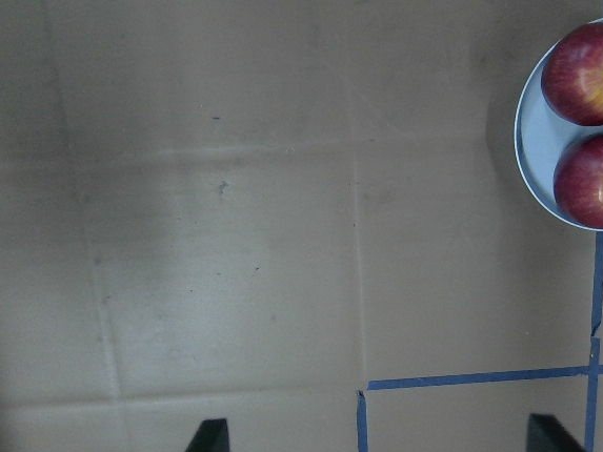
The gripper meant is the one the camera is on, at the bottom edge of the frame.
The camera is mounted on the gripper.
<question>How far left or right of the fingertips is the plate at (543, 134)? I need it in inches.</question>
<answer>Right: 6.7 inches</answer>
<question>Report the distance the plate lies ahead of the fingertips along the gripper's heading. I need it in inches.</question>
<answer>About 11.4 inches</answer>
<question>Gripper-frame vertical error to the plate? I need it in inches.</question>
<answer>Up: 5.4 inches</answer>
